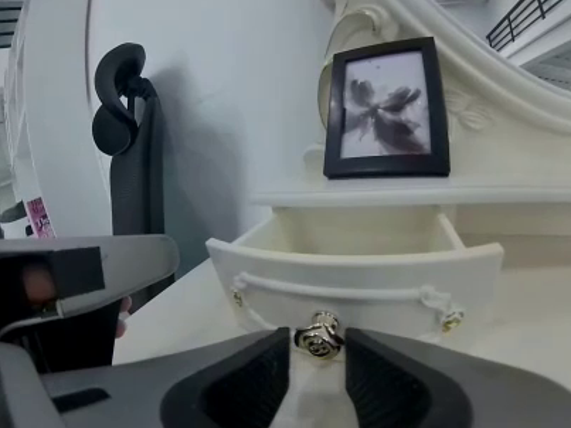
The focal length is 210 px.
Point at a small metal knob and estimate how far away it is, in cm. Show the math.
Location: (319, 339)
Endpoints: (310, 353), (332, 316)
Size in the image = sqrt((332 - 310)^2 + (353 - 316)^2) = 43 px
True size ≈ 2.2 cm
Distance = focal length * true size / size in the image = 210 * 2.2 / 43 = 10.7 cm
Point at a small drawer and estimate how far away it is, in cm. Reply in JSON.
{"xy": [397, 271], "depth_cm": 9.8}
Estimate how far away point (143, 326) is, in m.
0.17
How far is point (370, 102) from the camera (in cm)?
18.8
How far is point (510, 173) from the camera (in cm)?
20.0
